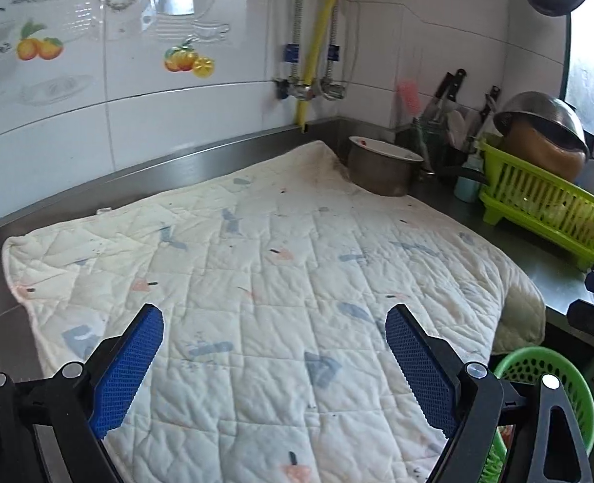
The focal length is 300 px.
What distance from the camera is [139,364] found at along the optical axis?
8.5 cm

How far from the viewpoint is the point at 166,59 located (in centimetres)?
36.0

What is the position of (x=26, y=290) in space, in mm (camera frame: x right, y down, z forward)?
(-346, 70, 267)

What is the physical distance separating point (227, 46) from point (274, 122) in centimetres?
21.8

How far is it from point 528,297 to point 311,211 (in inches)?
17.61

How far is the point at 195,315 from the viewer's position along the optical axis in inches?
12.94

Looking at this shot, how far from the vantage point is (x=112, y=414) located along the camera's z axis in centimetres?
6.2

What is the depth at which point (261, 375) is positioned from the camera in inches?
10.90

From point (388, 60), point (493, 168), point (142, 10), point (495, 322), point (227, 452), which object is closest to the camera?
point (227, 452)

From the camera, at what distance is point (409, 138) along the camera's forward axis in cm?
76.2

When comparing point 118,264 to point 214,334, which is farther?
point 118,264

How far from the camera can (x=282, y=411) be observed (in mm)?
246

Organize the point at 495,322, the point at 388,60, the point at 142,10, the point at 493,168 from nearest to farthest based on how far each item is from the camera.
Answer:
the point at 142,10
the point at 495,322
the point at 493,168
the point at 388,60

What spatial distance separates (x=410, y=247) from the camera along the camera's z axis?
1.608ft

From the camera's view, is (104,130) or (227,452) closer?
(227,452)

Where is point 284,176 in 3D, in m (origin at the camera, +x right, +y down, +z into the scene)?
(-0.028, -0.143, 0.651)

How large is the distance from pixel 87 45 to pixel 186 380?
41.9 cm

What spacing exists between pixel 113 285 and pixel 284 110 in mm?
511

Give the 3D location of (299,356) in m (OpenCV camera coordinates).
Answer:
(0.004, 0.122, 0.302)

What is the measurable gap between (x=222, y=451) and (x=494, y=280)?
45.9 centimetres

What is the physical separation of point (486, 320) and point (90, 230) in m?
0.56

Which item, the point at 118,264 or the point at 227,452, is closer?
the point at 227,452

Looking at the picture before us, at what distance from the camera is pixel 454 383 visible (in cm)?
6.7
